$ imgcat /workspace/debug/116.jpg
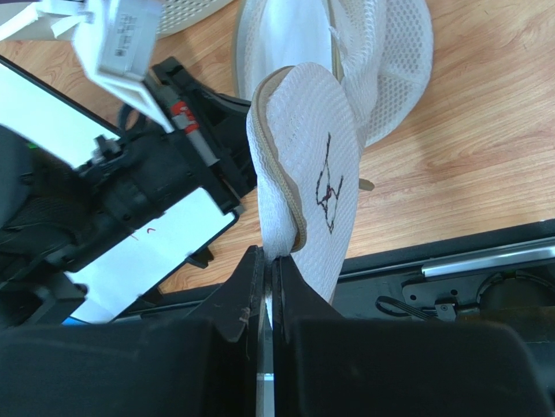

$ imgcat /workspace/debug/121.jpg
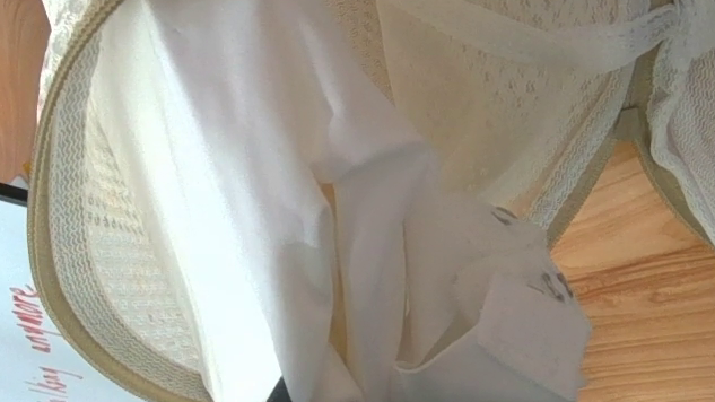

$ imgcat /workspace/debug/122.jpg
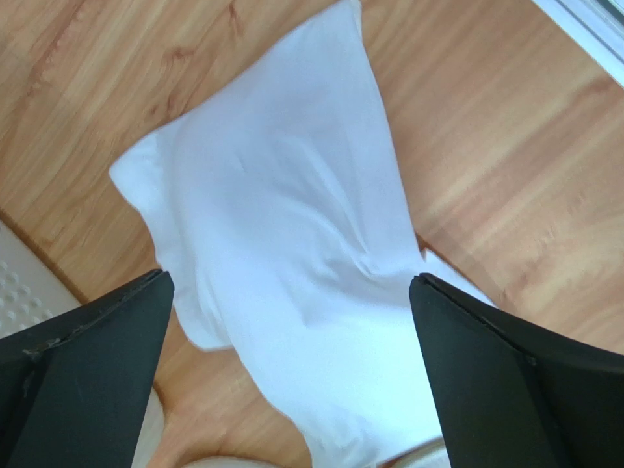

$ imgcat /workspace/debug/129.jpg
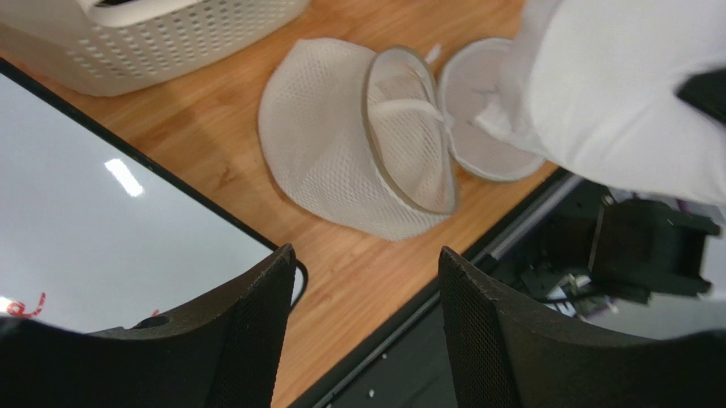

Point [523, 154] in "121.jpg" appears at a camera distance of nineteen centimetres.
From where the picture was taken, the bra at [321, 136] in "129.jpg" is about twenty-nine centimetres away.
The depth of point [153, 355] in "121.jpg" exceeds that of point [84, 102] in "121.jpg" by three centimetres.
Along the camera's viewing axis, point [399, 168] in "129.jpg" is thirty-three centimetres out.
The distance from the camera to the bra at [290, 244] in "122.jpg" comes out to twenty-five centimetres.
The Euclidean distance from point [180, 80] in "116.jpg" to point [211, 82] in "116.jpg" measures twenty-four centimetres.
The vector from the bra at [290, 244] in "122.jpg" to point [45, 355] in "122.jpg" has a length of eighteen centimetres.
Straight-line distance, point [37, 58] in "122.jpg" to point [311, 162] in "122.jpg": nineteen centimetres.
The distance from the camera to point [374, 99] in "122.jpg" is twenty-three centimetres.
